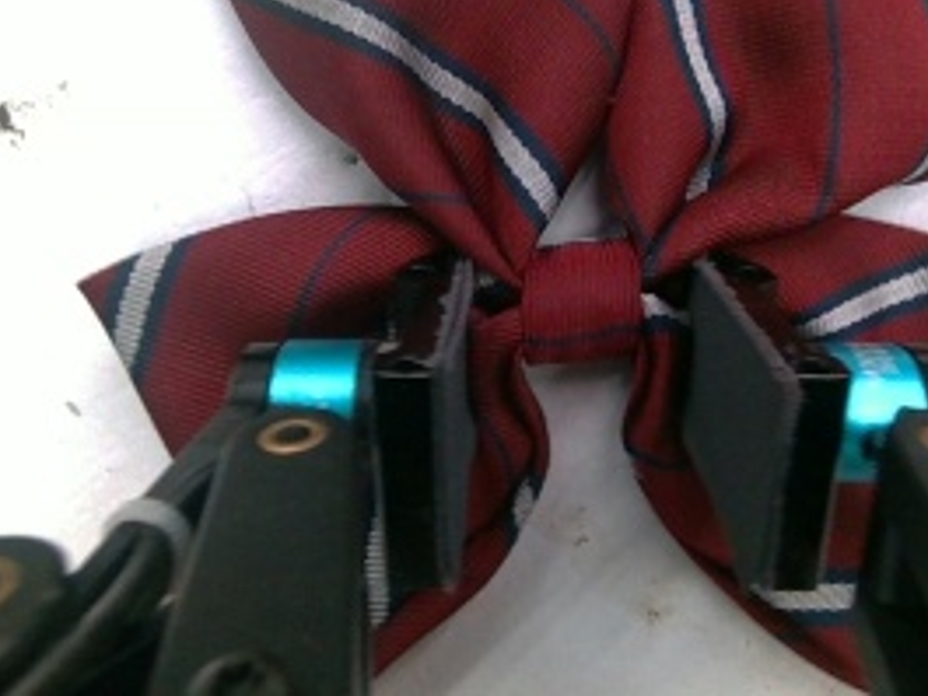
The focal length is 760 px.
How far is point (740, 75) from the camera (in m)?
0.093
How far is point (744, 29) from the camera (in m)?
0.093
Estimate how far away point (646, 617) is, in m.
0.110
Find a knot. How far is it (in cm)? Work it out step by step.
Pixel: (583, 274)
Edge pixels: (576, 242), (586, 357)
Span in pixels = sqrt((586 - 576)^2 + (357 - 242)^2) = 115 px
Real span ≈ 1.4 cm
Depth = focal length * real span / span in pixels = 760 * 1.4 / 115 = 9.3 cm
